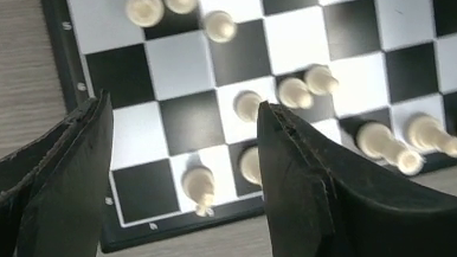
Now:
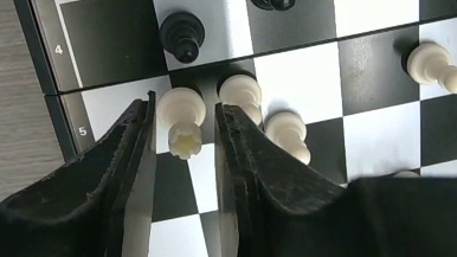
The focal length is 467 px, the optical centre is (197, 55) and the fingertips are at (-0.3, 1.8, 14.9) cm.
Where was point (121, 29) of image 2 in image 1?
out of view
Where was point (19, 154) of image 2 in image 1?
[15, 60]
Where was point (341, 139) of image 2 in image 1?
[263, 36]
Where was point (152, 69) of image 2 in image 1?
out of view
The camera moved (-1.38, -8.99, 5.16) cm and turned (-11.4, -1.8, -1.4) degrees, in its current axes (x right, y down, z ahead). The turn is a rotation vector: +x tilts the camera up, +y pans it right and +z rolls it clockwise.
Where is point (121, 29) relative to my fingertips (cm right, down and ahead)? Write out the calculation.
In image 1: out of view, so can't triangulate
Depth ≈ 16.1 cm
Right of the camera = (x − centre x) × depth / focal length = (121 − 197) × 16.1 / 467 = -2.6 cm
Down from the camera = (y − centre y) × depth / focal length = (29 − 55) × 16.1 / 467 = -0.9 cm
From the fingertips = (right, down, depth) − fingertips = (-2.6, -0.9, 16.1) − (-0.3, 1.8, 14.9) = (-2.3, -2.7, 1.2) cm
Would closing now pinch that exact spot? no
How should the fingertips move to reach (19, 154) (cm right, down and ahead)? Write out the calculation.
In image 1: (15, 60)
Lens distortion: small
With the camera's turn undone = (15, 60) rotated by (11.4, 1.8, 1.4) degrees = (30, -38)
Parallax in y = -38 − 154 = -192 px
Pixels from centre = -38 − 55 = -93 px
Depth = (focal length × move down − pixels from centre × move ahead) / parallax = (467 × (-8.99) − (-93) × 5.16) / (-192) = (-4198.33 − (-479.88)) / (-192) = -3718.45 / (-192) = 19.4 cm
Right of the camera = (x − centre x) × depth / focal length = (19 − 197) × 19.4 / 467 = -7.4 cm
Down from the camera = (y − centre y) × depth / focal length = (154 − 55) × 19.4 / 467 = 4.1 cm
From the fingertips = (right, down, depth) − fingertips = (-7.4, 4.1, 19.4) − (-0.3, 1.8, 14.9) = (-7.1, 2.3, 4.5) cm
Would closing now pinch that exact spot? no
